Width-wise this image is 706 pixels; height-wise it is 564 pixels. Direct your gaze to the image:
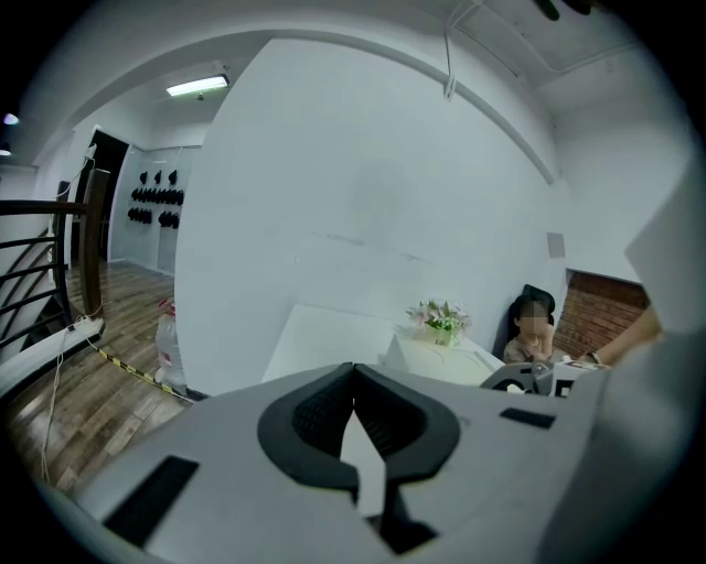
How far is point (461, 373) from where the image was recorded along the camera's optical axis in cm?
28.1

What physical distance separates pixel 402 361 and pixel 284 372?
22.7 cm

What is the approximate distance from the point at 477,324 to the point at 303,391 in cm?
110.2

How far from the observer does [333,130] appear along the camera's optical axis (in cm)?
52.8

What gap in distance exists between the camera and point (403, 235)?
2.169 feet

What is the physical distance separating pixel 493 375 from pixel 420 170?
2.519 feet

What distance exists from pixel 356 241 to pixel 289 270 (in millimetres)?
283

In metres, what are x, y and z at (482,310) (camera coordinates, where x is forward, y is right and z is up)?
(0.831, 0.754, -0.159)

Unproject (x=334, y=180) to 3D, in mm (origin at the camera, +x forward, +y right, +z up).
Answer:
(574, -74, 394)

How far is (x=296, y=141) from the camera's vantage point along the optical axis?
0.515 meters

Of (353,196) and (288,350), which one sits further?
(353,196)

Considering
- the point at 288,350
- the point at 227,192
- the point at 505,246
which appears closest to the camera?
the point at 288,350

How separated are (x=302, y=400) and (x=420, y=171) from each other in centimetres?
83.5

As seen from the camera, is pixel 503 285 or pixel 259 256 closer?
pixel 259 256

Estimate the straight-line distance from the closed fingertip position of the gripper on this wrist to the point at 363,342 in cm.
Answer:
39.2

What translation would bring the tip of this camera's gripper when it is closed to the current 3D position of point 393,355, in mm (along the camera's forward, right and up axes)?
(248, 81, -112)

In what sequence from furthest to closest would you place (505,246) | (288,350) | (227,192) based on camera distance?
(505,246)
(227,192)
(288,350)

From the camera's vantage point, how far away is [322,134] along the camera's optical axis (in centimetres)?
52.6

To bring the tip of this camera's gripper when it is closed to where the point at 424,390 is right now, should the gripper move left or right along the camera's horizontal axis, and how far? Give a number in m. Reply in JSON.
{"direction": "right", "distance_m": 0.024}

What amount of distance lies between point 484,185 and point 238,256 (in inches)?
48.40

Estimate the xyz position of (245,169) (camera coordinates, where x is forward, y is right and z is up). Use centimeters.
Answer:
(50.4, -42.2, 44.5)

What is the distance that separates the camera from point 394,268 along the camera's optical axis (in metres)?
0.682

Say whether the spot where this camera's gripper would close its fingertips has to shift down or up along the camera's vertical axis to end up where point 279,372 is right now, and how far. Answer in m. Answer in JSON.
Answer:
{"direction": "down", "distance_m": 0.116}

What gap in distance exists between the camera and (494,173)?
681 millimetres

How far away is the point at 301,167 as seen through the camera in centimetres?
54.4

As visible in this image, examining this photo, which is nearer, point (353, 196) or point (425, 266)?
point (353, 196)

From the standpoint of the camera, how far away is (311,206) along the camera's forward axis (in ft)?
1.908
